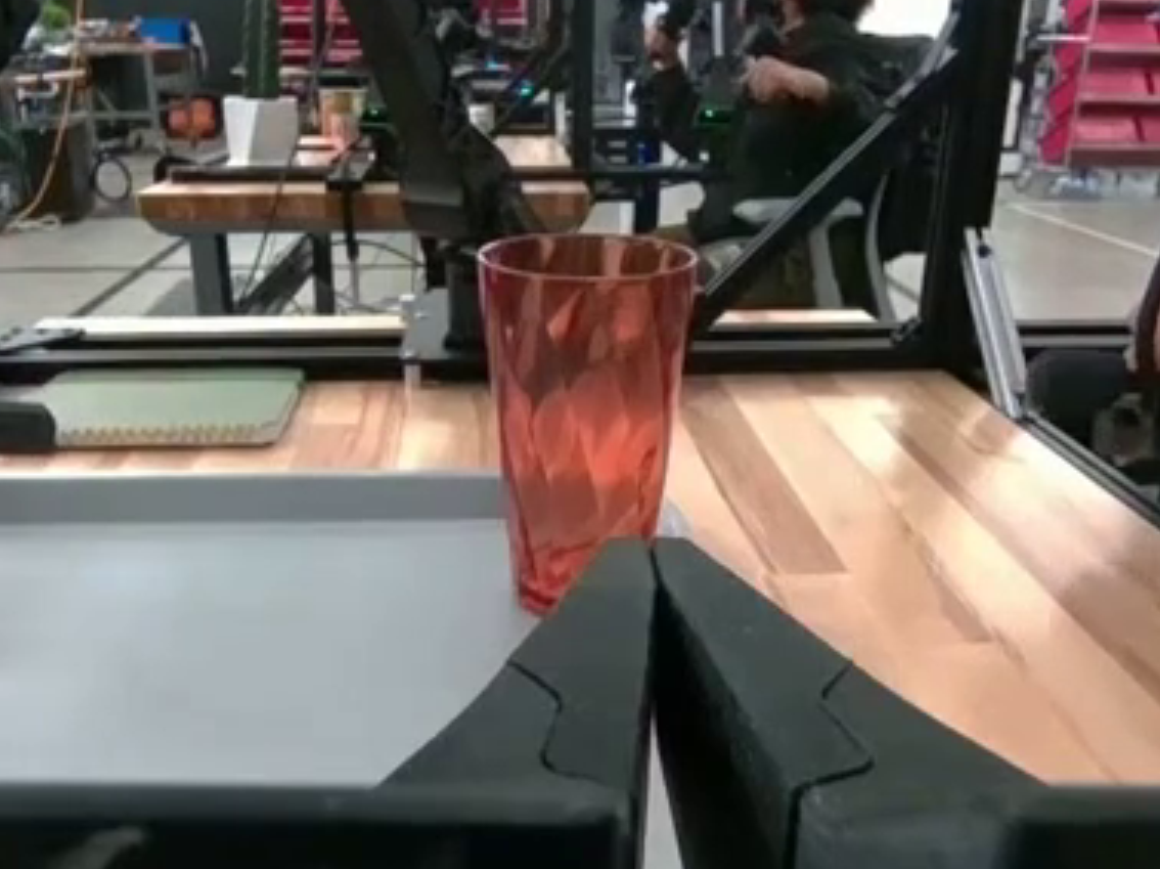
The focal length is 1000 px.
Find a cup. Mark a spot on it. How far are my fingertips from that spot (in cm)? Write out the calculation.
Where the fingertips would meet: at (658, 588), depth: about 11.0 cm
Cup: at (590, 296), depth: about 37.9 cm
Ahead = object depth - fingertip depth = 37.9 - 11.0 = 26.9 cm
Right of the fingertips: about -0.1 cm
Down from the fingertips: about -6.4 cm
Straight-line distance = sqrt(ahead^2 + right^2 + down^2) = sqrt(26.9^2 + (-0.1)^2 + (-6.4)^2) = 27.7 cm
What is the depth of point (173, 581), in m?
0.47
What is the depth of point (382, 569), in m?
0.49
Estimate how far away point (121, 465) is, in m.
0.60
